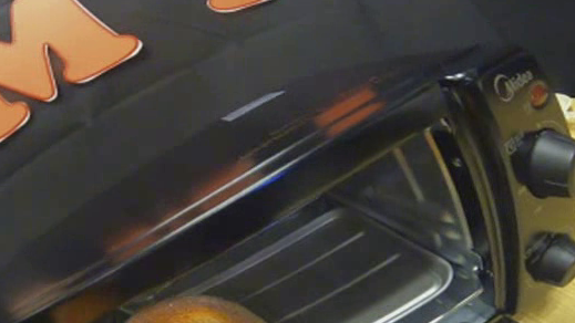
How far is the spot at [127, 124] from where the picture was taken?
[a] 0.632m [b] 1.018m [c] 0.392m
a
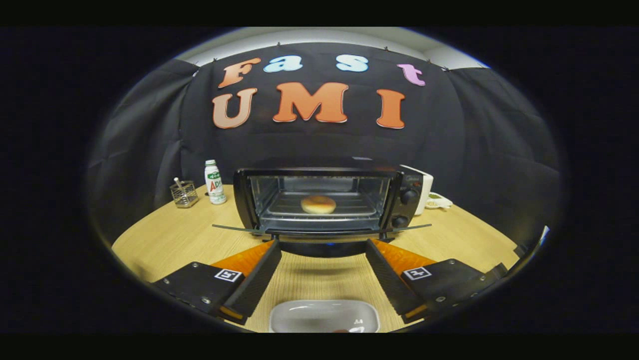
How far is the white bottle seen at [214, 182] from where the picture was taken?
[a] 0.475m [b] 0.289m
a
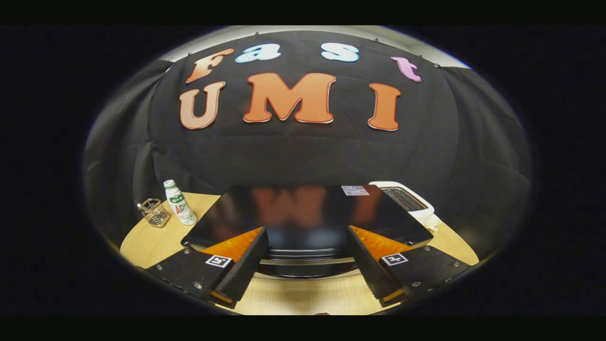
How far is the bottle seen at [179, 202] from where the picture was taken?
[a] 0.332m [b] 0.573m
a
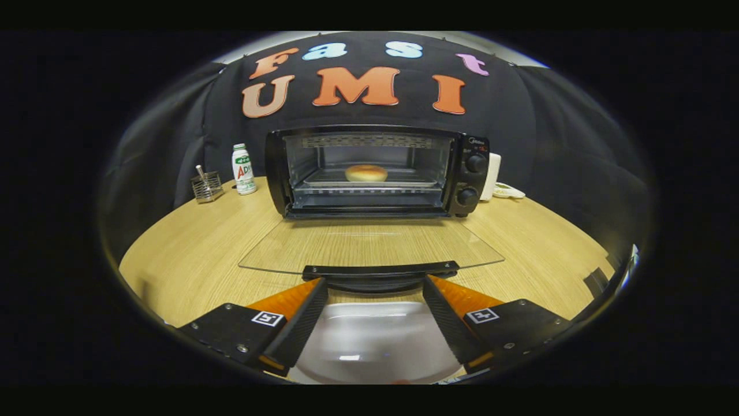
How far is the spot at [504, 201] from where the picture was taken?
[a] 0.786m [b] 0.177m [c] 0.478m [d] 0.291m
c
